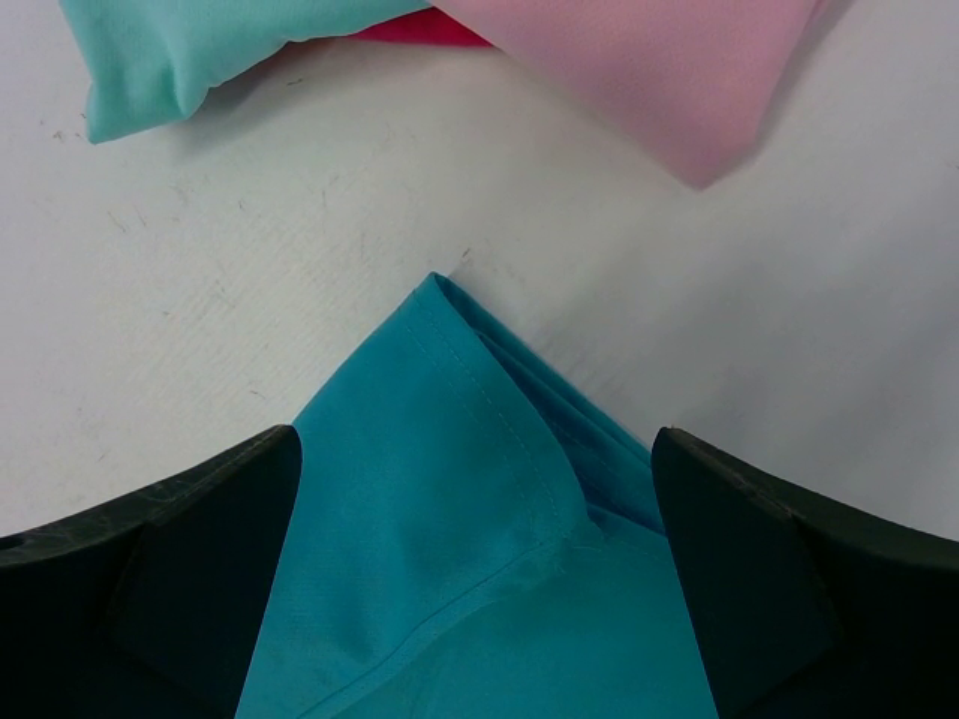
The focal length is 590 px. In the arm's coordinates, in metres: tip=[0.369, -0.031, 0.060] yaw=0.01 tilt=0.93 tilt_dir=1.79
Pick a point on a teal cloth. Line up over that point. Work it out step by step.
Teal cloth: at (474, 569)
Going straight down, the gripper lands at: (508, 418)
Gap right in the picture ≈ -0.011 m
Gap up in the picture ≈ -0.051 m
Picture right, in the arm's axes = (cos(yaw), sin(yaw)) = (cos(0.01), sin(0.01)) = (1.000, 0.010)
Picture up, in the arm's axes = (-sin(yaw), cos(yaw)) = (-0.010, 1.000)
Move = gap right · picture right + gap up · picture up = -0.011 · (1.000, 0.010) + (-0.051) · (-0.010, 1.000) = (-0.010, -0.051) m
Target = tip + move = (0.369, -0.031) + (-0.010, -0.051) = (0.359, -0.082) m
Distance to move = √((-0.010)² + (-0.051)²) = 0.052 m
Already lined up (within 0.02 m)? 0.052 ≥ 0.02, so no
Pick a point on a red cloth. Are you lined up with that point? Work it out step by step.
Red cloth: at (427, 26)
Going straight down, the gripper lands at: (508, 418)
Gap right in the picture ≈ -0.026 m
Gap up in the picture ≈ 0.134 m
Picture right, in the arm's axes = (cos(yaw), sin(yaw)) = (cos(0.01), sin(0.01)) = (1.000, 0.010)
Picture up, in the arm's axes = (-sin(yaw), cos(yaw)) = (-0.010, 1.000)
Move = gap right · picture right + gap up · picture up = -0.026 · (1.000, 0.010) + 0.134 · (-0.010, 1.000) = (-0.027, 0.134) m
Target = tip + move = (0.369, -0.031) + (-0.027, 0.134) = (0.342, 0.103) m
Distance to move = √((-0.027)² + 0.134²) = 0.137 m
Lined up (within 0.02 m)? 0.137 ≥ 0.02, so no
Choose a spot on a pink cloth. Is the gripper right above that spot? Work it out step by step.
Pink cloth: at (684, 74)
Going straight down, the gripper lands at: (508, 418)
Gap right in the picture ≈ 0.056 m
Gap up in the picture ≈ 0.099 m
Picture right, in the arm's axes = (cos(yaw), sin(yaw)) = (cos(0.01), sin(0.01)) = (1.000, 0.010)
Picture up, in the arm's axes = (-sin(yaw), cos(yaw)) = (-0.010, 1.000)
Move = gap right · picture right + gap up · picture up = 0.056 · (1.000, 0.010) + 0.099 · (-0.010, 1.000) = (0.055, 0.100) m
Target = tip + move = (0.369, -0.031) + (0.055, 0.100) = (0.424, 0.069) m
Distance to move = √(0.055² + 0.100²) = 0.114 m
Lined up (within 0.02 m)? 0.114 ≥ 0.02, so no
